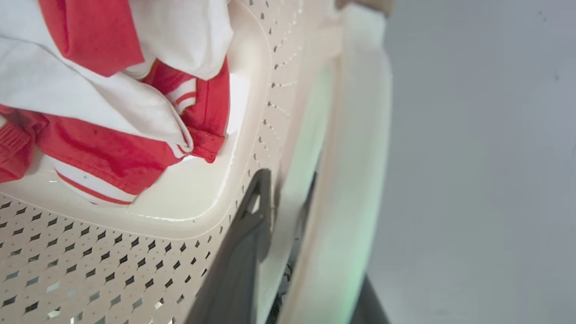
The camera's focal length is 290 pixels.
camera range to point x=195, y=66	180 mm.
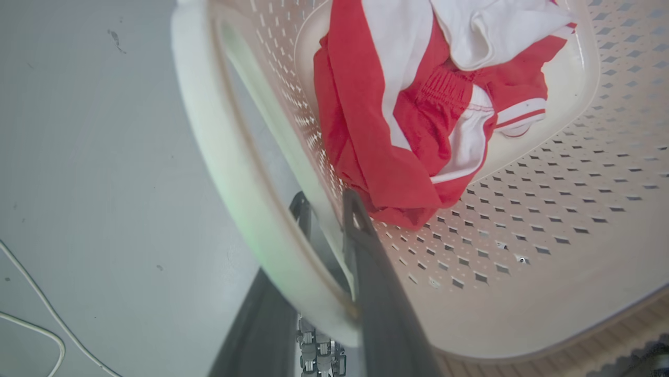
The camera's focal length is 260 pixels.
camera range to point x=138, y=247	481 mm.
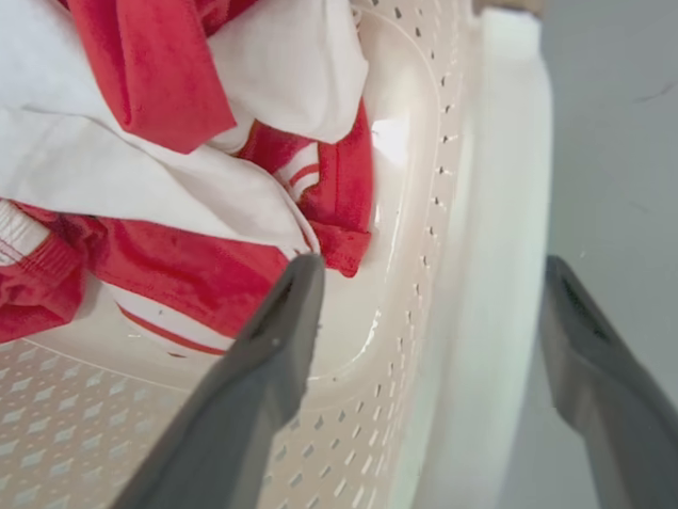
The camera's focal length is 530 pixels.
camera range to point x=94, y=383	266 mm.
